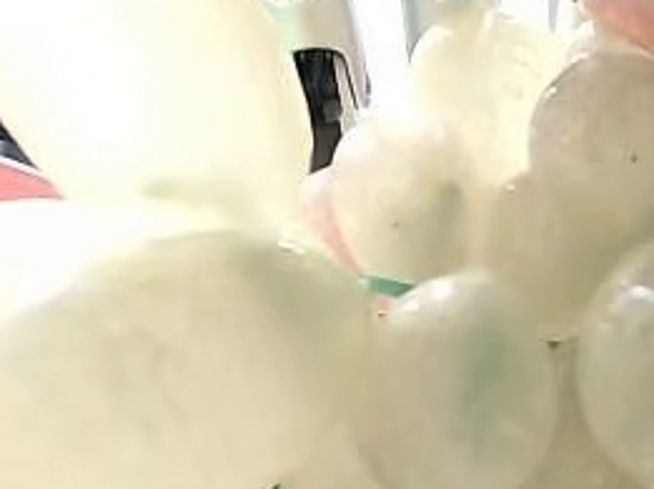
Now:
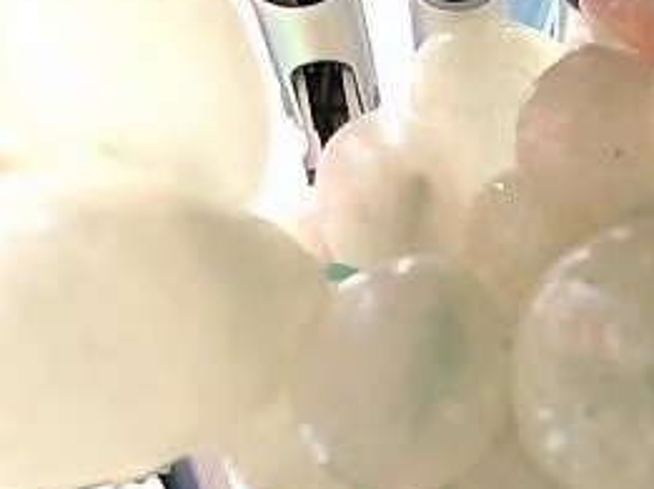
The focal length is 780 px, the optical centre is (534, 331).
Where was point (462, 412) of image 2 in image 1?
moved
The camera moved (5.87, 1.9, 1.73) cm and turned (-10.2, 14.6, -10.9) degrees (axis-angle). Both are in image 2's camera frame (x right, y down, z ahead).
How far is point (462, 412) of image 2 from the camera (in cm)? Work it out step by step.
Same point in image 1: it moved, so can't triangulate
Estimated depth ~ 7.9 cm
